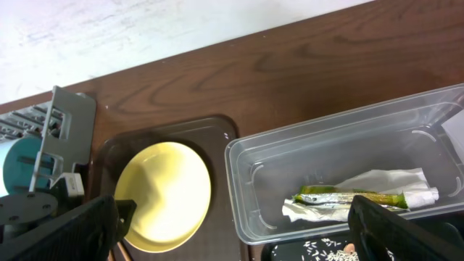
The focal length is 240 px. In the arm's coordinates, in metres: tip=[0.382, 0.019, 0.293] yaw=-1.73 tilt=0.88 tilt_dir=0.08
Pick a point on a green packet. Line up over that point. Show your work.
Green packet: pixel (315, 195)
Going straight down, the gripper lands at: (282, 229)
Gap right in the image ≈ 0.051 m
Gap up in the image ≈ 0.045 m
Image right, in the arm's axes = (cos(yaw), sin(yaw)) = (cos(-1.73), sin(-1.73)) = (-0.159, -0.987)
Image up, in the arm's axes = (-sin(yaw), cos(yaw)) = (0.987, -0.159)
Move = gap right * image right + gap up * image up = 0.051 * (-0.159, -0.987) + 0.045 * (0.987, -0.159) = (0.036, -0.057) m
Goal = tip + move = (0.382, 0.019) + (0.036, -0.057) = (0.418, -0.038) m
Distance to move = sqrt(0.036^2 + (-0.057)^2) = 0.067 m
Lined up to begin with (within 0.02 m)? 0.067 >= 0.02, so no
